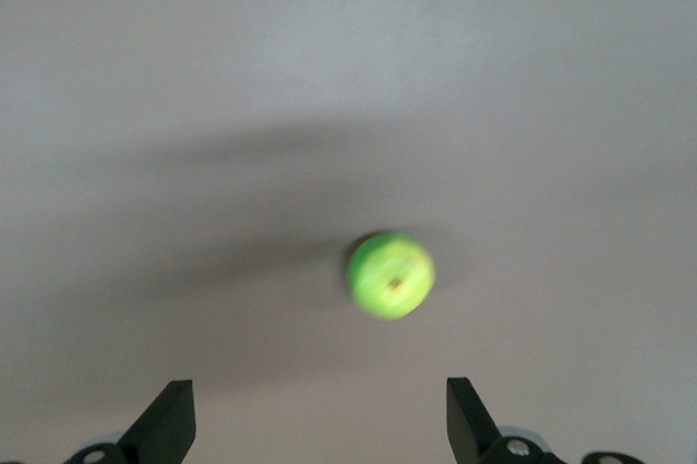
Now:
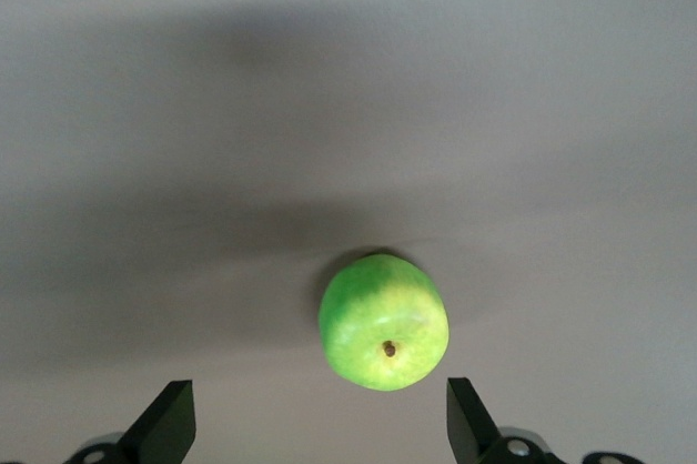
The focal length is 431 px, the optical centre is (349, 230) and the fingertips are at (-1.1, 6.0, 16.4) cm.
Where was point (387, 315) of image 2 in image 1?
[390, 261]
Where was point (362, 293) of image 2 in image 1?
[374, 250]
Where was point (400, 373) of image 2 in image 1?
[400, 302]
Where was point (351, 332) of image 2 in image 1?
[368, 275]
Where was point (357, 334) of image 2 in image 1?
[372, 275]
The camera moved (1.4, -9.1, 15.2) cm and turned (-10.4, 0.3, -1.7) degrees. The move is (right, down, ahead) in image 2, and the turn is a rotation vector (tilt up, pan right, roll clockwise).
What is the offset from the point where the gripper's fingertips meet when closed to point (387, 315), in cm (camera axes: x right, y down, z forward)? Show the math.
In image 1: (390, 261)
Lens distortion: small
With the camera's turn undone = (390, 261) rotated by (10.4, -0.3, 1.7) degrees = (388, 184)
Disparity in y = 184 - 315 = -131 px
Pixels from centre = 184 - 230 = -46 px
Depth = (focal length * move down - pixels from centre * move ahead) / disparity = (431 * (-9.1) - (-46) * 15.2) / (-131) = (-3922.1 - (-699.2)) / (-131) = -3222.9 / (-131) = 24.6 cm
Right of the camera = (x - centre x) * depth / focal length = (387 - 349) * 24.6 / 431 = 2.2 cm
Down from the camera = (y - centre y) * depth / focal length = (315 - 230) * 24.6 / 431 = 4.9 cm
Offset = (right, down, depth) - fingertips = (2.2, 4.9, 24.6) - (-1.1, 6.0, 16.4) = (3.3, -1.1, 8.2) cm
Would closing now pinch that exact spot? no
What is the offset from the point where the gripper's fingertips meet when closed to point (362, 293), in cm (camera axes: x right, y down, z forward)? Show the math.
In image 1: (374, 250)
Lens distortion: small
With the camera's turn undone = (374, 250) rotated by (10.4, -0.3, 1.7) degrees = (372, 172)
Disparity in y = 172 - 293 = -121 px
Pixels from centre = 172 - 230 = -58 px
Depth = (focal length * move down - pixels from centre * move ahead) / disparity = (431 * (-9.1) - (-58) * 15.2) / (-121) = (-3922.1 - (-881.6)) / (-121) = -3040.5 / (-121) = 25.1 cm
Right of the camera = (x - centre x) * depth / focal length = (362 - 349) * 25.1 / 431 = 0.8 cm
Down from the camera = (y - centre y) * depth / focal length = (293 - 230) * 25.1 / 431 = 3.7 cm
Offset = (right, down, depth) - fingertips = (0.8, 3.7, 25.1) - (-1.1, 6.0, 16.4) = (1.9, -2.3, 8.7) cm
Would closing now pinch that exact spot? no
